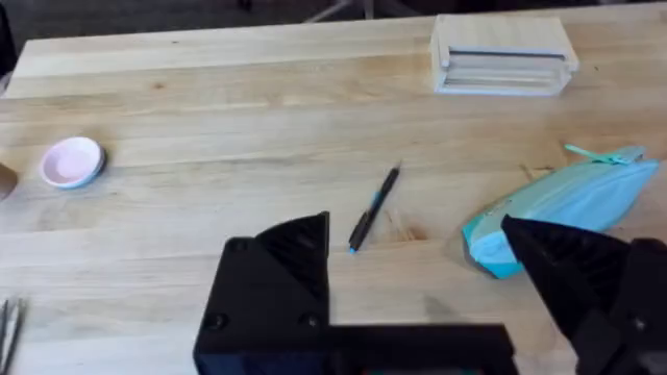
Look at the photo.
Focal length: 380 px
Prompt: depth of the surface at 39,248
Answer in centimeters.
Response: 47.2 centimeters

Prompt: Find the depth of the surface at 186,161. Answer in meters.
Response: 0.516 meters

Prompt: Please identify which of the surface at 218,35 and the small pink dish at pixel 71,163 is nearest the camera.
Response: The small pink dish at pixel 71,163

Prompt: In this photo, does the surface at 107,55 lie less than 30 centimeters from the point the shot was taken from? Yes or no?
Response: No

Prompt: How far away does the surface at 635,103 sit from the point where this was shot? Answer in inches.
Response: 21.4 inches

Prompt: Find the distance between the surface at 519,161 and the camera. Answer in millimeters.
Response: 507 millimeters

